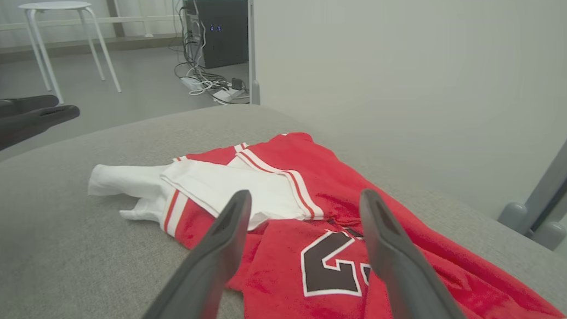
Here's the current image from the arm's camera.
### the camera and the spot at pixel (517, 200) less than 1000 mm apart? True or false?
True

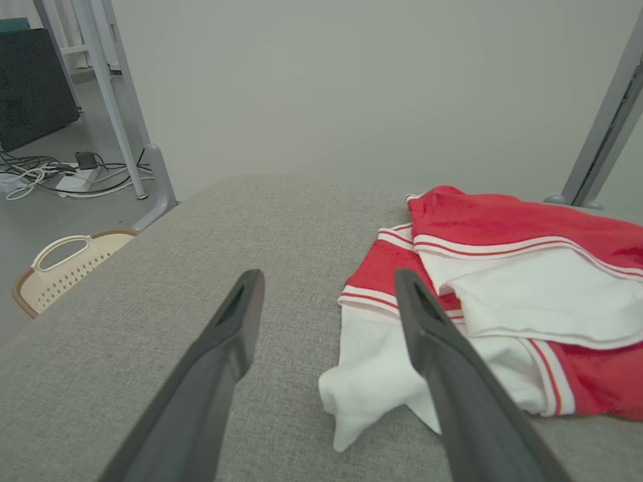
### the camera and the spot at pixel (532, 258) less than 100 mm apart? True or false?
False

